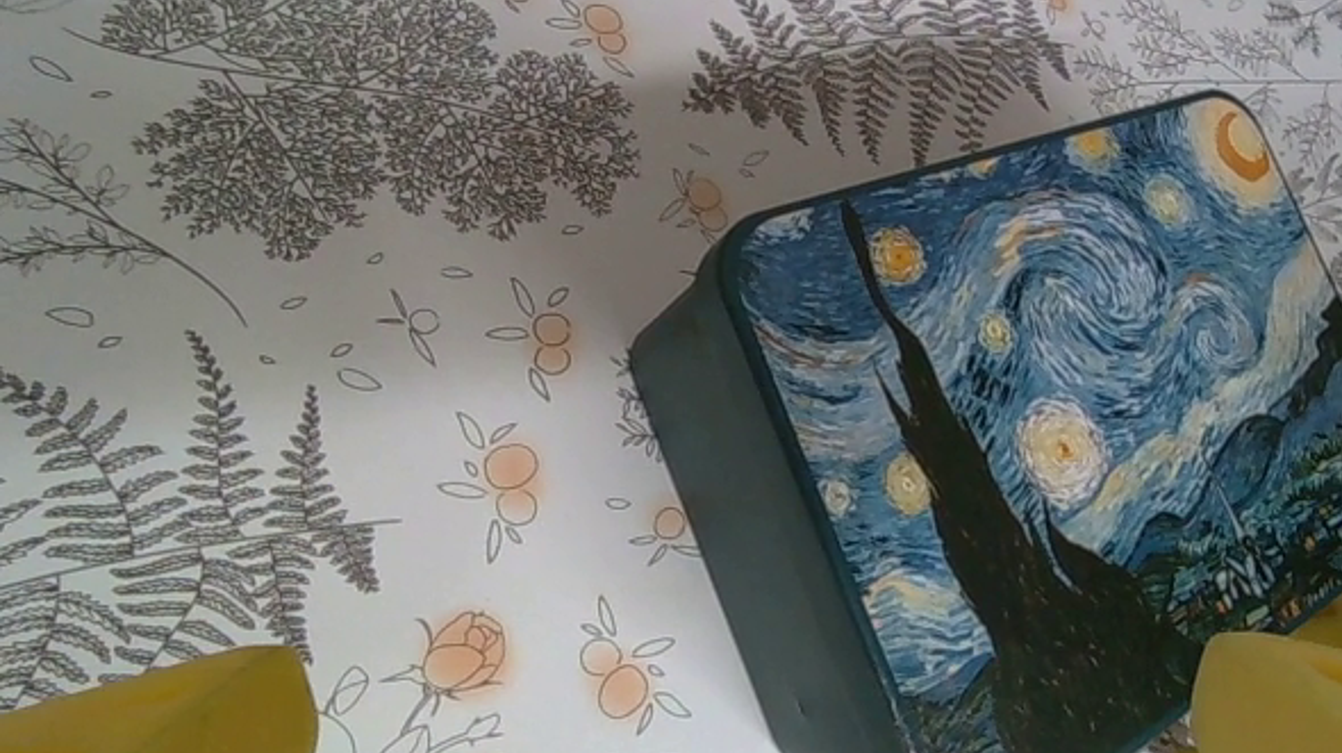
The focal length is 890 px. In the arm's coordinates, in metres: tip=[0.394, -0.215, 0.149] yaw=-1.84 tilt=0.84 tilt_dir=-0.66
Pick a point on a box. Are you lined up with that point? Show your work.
Box: at (1070, 469)
Where the gripper would land, going straight down: (533, 659)
Offset right in the image ≈ 0.098 m
Offset up in the image ≈ 0.037 m
Image right, in the arm's axes = (cos(yaw), sin(yaw)) = (cos(-1.84), sin(-1.84)) = (-0.266, -0.964)
Image up, in the arm's axes = (-sin(yaw), cos(yaw)) = (0.964, -0.266)
Move = offset right × image right + offset up × image up = 0.098 × (-0.266, -0.964) + 0.037 × (0.964, -0.266) = (0.010, -0.104) m
Goal = tip + move = (0.394, -0.215) + (0.010, -0.104) = (0.404, -0.319) m
Length of the move = √(0.010² + (-0.104)²) = 0.104 m
Lined up (within 0.02 m)? 0.104 ≥ 0.02, so no
